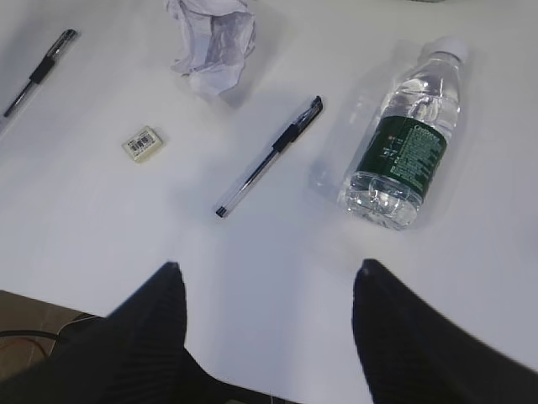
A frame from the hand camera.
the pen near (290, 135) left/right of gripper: right
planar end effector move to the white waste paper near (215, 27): 4.3 centimetres to the left, then 4.7 centimetres up
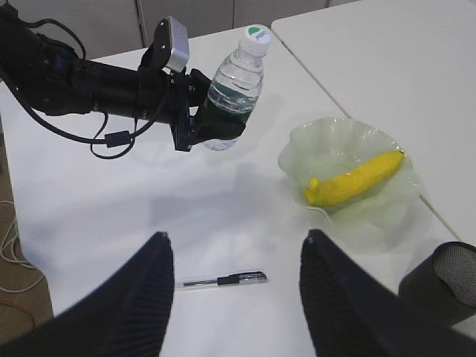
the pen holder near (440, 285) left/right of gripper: right
